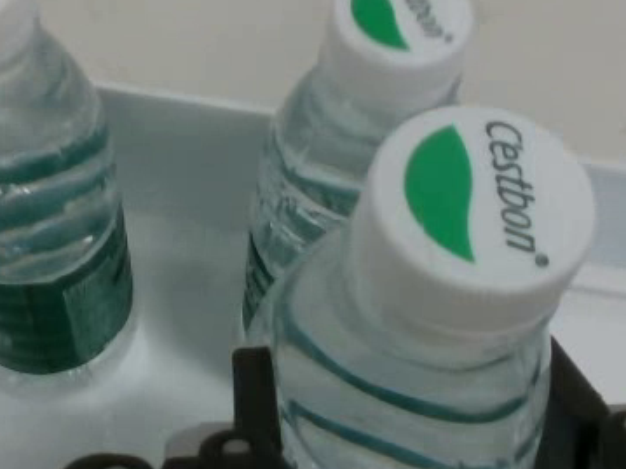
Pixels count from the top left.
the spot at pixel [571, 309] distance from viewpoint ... 13.1 in
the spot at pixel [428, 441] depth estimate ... 6.5 in
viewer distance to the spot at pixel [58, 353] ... 13.3 in
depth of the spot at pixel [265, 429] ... 6.2 in
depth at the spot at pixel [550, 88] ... 18.8 in
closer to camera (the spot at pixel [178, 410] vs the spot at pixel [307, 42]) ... the spot at pixel [178, 410]
